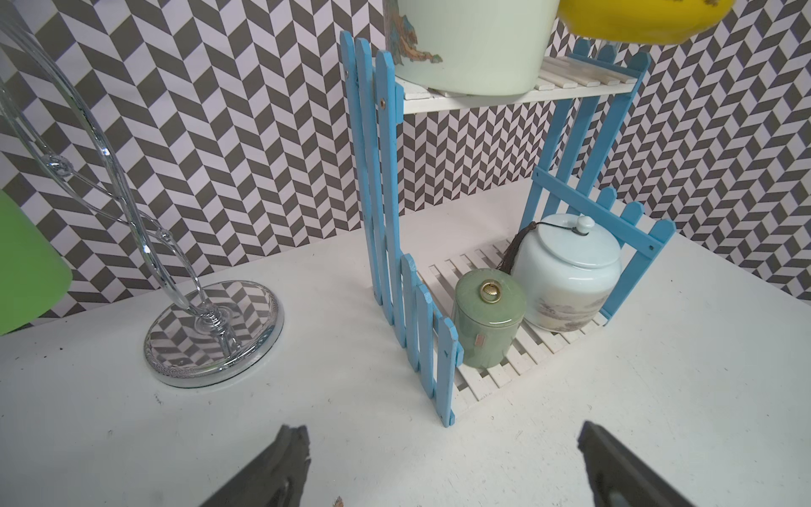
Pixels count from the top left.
Query: Need the left-right offset of the small sage green canister wrt the fingertips. Roughly is fine. Answer in a sentence.
Result: It's 7cm to the right.
Query: Does the TCP fall short of the small sage green canister after 10cm along its heading? Yes or no?
Result: yes
